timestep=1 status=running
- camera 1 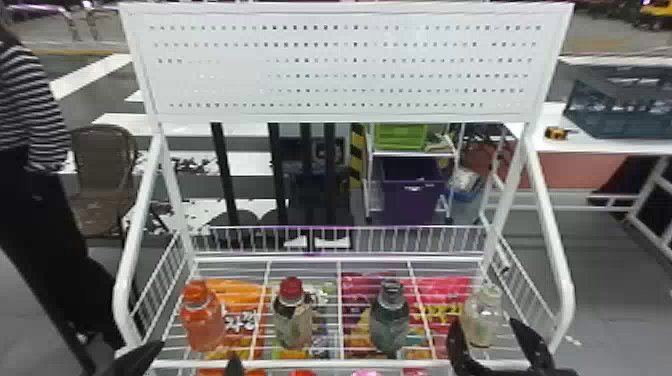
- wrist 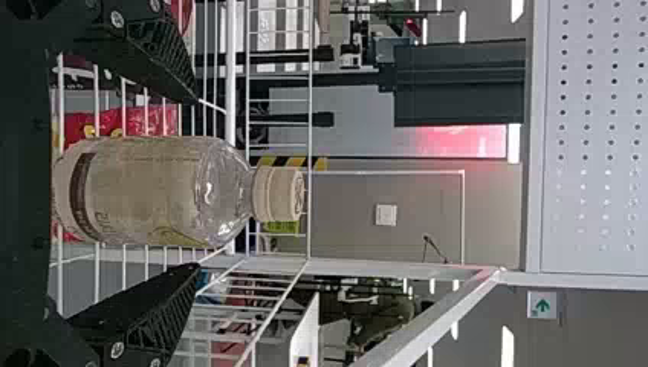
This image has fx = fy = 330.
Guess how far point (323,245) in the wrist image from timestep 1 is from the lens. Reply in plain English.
Maybe 2.08 m.
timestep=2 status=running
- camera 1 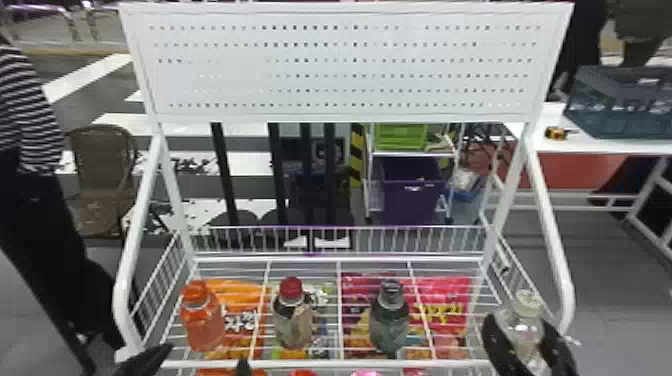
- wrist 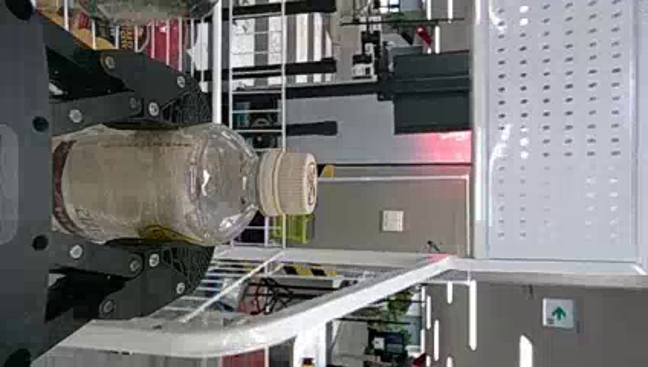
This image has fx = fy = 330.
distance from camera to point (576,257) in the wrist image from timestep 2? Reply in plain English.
Maybe 0.39 m.
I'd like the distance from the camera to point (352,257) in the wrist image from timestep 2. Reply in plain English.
0.43 m, roughly.
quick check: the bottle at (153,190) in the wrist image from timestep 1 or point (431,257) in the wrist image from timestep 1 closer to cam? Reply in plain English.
The nearer one is the bottle at (153,190) in the wrist image from timestep 1.
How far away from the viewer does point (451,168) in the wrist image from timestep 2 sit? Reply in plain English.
I'd say 2.03 m.
